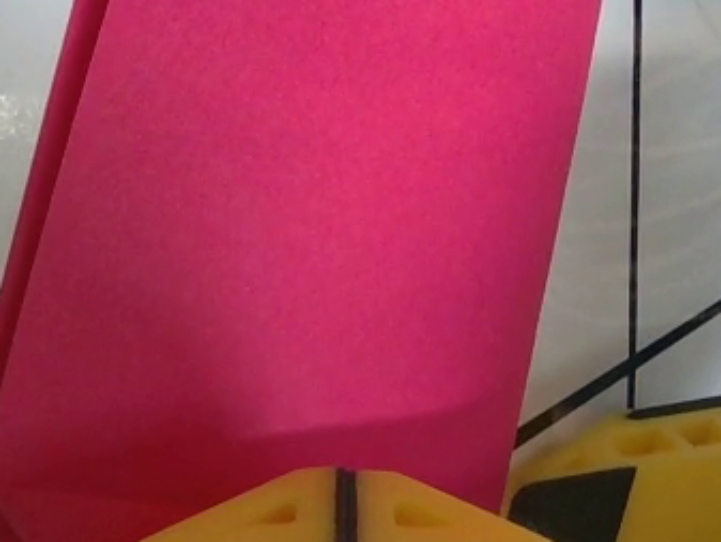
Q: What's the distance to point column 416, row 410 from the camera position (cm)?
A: ~13.8 cm
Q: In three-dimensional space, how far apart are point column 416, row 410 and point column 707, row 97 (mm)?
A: ~128 mm
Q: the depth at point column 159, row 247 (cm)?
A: ~9.6 cm
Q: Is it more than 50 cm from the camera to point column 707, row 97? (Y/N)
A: N
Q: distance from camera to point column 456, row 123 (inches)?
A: ~5.3 in
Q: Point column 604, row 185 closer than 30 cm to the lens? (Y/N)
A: Y
